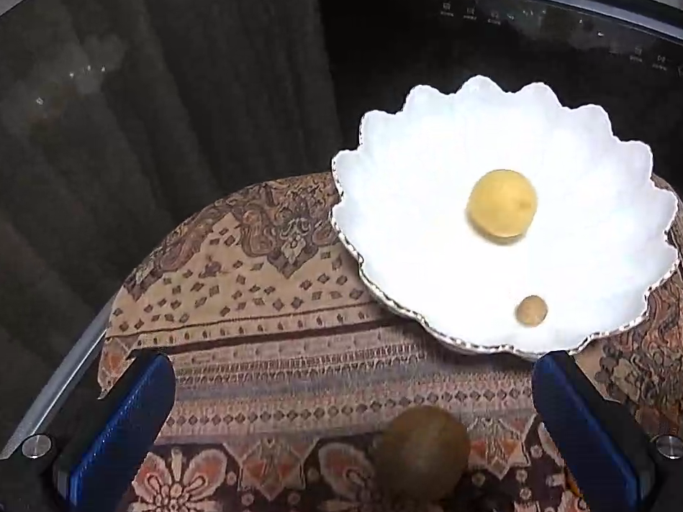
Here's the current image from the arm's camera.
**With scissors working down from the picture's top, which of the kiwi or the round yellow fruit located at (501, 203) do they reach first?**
the round yellow fruit

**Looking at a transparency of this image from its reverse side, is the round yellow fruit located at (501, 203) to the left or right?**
left

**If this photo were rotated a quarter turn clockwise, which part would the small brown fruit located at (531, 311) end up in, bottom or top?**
bottom

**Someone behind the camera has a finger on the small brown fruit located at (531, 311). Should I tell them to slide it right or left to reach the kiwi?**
left

